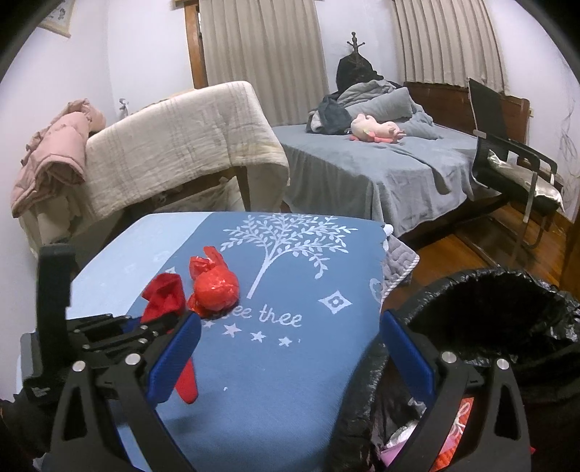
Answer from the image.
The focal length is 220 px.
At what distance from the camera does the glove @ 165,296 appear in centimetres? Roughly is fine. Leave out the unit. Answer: 20
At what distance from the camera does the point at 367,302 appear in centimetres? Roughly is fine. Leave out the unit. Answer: 22
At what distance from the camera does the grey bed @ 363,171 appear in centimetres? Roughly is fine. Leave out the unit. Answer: 71
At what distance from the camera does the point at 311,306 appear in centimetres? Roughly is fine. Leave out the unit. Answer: 22
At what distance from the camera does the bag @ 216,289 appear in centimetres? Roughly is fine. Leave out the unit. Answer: 21
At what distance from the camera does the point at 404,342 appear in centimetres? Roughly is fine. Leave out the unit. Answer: 8
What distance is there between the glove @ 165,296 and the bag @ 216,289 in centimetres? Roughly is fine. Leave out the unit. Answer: 6
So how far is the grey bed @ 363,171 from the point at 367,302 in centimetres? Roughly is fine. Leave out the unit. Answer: 61
